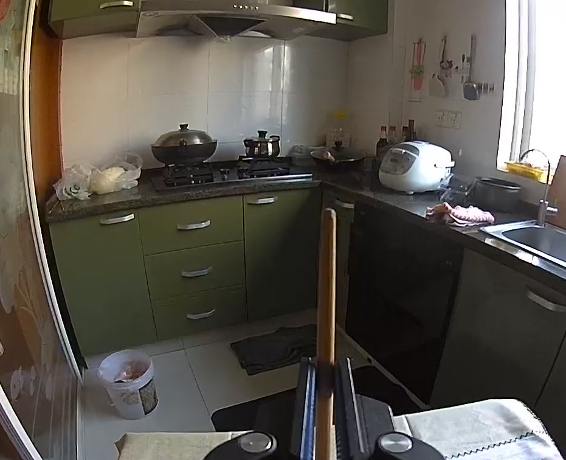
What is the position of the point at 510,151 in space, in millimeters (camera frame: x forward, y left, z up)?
(1448, -1012, 390)

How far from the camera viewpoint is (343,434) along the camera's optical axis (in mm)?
81

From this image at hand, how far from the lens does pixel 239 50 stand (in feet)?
6.514

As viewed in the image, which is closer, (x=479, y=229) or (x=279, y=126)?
(x=479, y=229)

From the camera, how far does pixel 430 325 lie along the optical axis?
1203 mm

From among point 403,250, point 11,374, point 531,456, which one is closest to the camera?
point 531,456

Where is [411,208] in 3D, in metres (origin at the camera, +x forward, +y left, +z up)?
(1.285, -0.455, 0.084)

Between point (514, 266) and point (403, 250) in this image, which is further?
point (403, 250)

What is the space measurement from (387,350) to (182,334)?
0.979 m

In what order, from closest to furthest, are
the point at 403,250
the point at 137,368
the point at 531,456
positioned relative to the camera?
the point at 531,456
the point at 403,250
the point at 137,368

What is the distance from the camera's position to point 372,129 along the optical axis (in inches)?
82.44

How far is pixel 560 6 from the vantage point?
108.1 centimetres

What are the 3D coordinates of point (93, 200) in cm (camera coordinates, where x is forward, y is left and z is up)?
(149.1, 82.7, 14.9)

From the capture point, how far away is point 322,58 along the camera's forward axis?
2.196 metres

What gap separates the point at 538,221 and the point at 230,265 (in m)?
1.337

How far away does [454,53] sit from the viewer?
1573mm

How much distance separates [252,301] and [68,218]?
3.207ft

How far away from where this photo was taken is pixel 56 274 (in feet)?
4.759

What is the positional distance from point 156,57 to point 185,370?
1.617 m

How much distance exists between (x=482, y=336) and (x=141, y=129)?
1.850 m

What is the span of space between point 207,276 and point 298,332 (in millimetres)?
564

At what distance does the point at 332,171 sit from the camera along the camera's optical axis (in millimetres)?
1897
